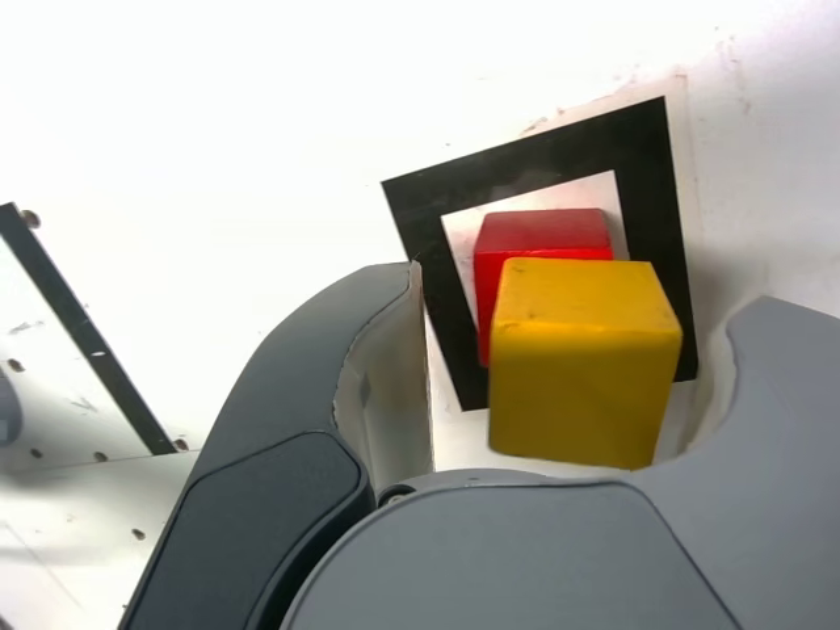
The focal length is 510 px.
Q: Tell me: is the yellow cube at [584, 335] closer to or farther from the camera than the black strip at [24, 246]?
A: closer
Q: Thinking about the red cube at [532, 232], would the black strip at [24, 246] need to go farther away from the camera or closer to the camera to end up in the same spot?
A: closer
Q: With fingers that open to 6.2 cm, is the yellow cube at [584, 335] narrow enough for the gripper to close around it?
A: yes
Q: In the photo, is the black strip at [24, 246] further right or further left than the yellow cube at [584, 335]?
A: left
